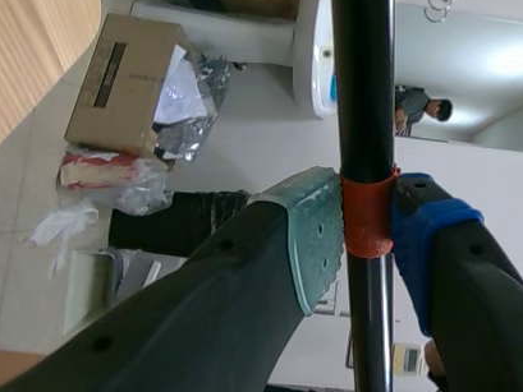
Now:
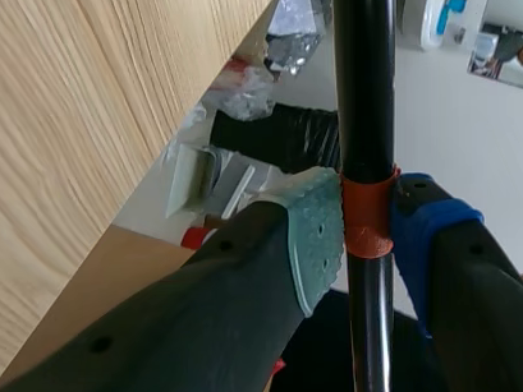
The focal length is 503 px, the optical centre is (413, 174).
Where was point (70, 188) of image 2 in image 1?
out of view
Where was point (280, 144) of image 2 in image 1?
[185, 234]
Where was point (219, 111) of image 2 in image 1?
[114, 210]
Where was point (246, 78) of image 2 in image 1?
[136, 171]
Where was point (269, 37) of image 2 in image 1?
[156, 127]
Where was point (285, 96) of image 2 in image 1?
[184, 184]
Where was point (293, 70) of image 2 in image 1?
[188, 156]
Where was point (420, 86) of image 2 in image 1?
[323, 153]
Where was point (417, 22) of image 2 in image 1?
[307, 92]
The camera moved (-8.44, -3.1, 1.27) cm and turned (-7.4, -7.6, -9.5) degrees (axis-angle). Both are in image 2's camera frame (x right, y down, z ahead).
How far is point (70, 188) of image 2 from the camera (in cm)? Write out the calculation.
In image 1: out of view, so can't triangulate
Depth ≈ 21.5 cm
